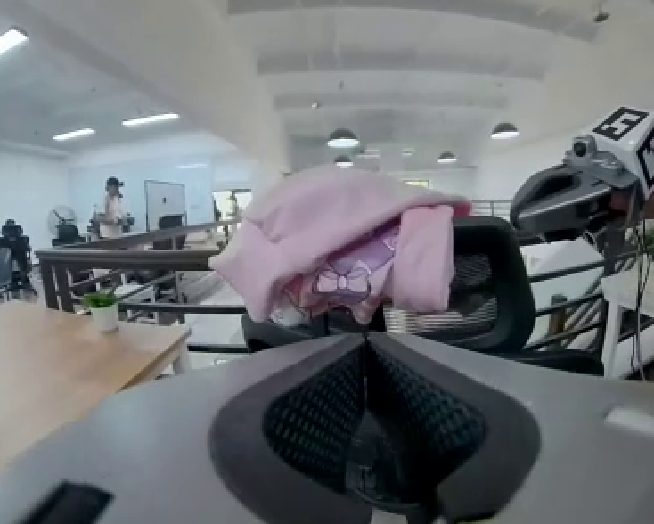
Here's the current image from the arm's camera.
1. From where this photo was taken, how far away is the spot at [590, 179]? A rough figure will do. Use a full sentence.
In this image, the depth of the spot at [590, 179] is roughly 0.2 m.
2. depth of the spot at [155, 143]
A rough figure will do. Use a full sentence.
The depth at the spot at [155, 143] is 5.2 m.
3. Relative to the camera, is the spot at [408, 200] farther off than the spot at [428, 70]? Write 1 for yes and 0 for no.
0
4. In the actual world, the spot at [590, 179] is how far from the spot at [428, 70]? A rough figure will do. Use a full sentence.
The straight-line distance between the spot at [590, 179] and the spot at [428, 70] is 5.0 m.
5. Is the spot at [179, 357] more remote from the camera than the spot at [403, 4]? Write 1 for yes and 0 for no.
0
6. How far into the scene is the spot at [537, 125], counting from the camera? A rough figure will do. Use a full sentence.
Measured from the camera, the spot at [537, 125] is 4.1 m away.
